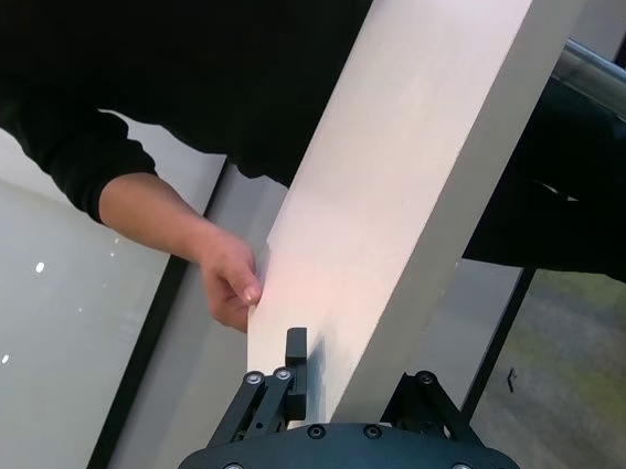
[request] Check if point (75,245) is closer to camera than point (483,362).
[reply] yes
[request] Need depth of point (475,384) from the camera. Report lengths in cm. Round it.
[reply] around 157 cm
[request] Please report the distance between the lens and point (11,44). Report lengths in cm. Round it.
[reply] around 49 cm
